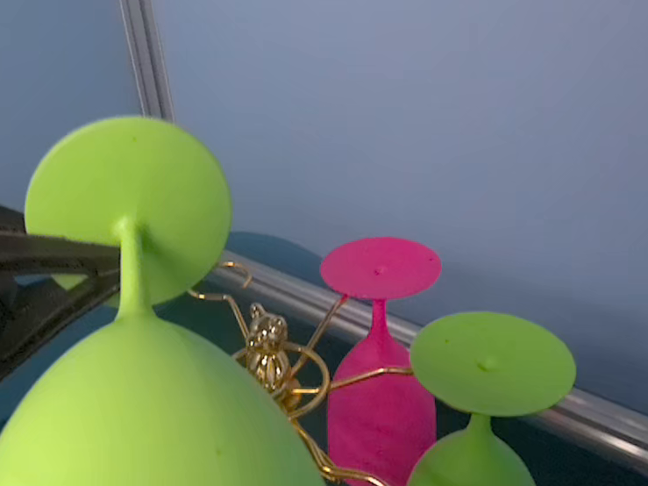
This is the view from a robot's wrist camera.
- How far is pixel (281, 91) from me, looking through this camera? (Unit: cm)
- 75.4 centimeters
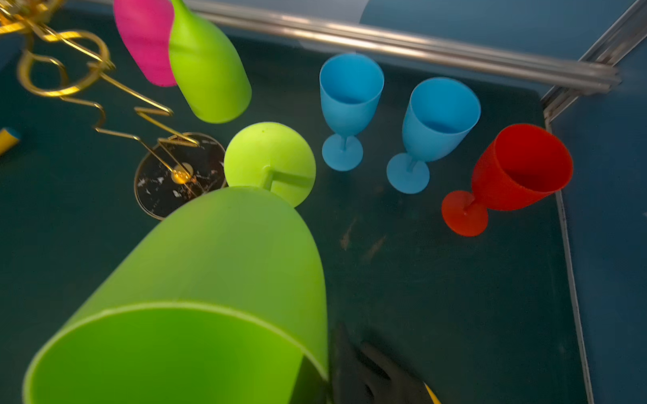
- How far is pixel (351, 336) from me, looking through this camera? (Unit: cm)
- 38.5 centimeters
